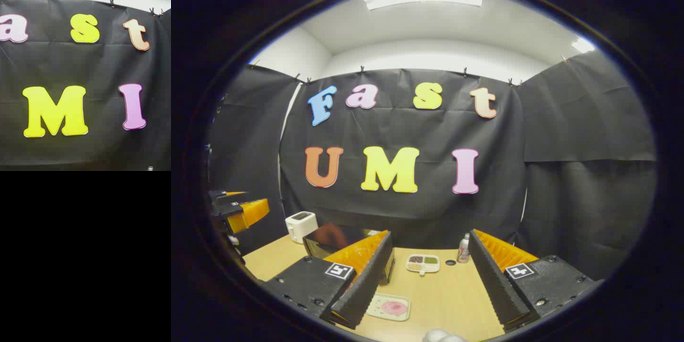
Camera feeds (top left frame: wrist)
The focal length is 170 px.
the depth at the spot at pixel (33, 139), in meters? 0.770 meters
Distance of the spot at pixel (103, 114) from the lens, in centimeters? 91.1 centimeters
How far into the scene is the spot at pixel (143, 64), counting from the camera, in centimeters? 105.7 centimeters
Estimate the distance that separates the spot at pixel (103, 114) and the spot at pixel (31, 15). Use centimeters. 81.3 centimeters
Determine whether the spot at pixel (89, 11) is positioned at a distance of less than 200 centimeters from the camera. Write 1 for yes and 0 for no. 1
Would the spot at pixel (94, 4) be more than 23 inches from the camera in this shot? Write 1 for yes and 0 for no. 1
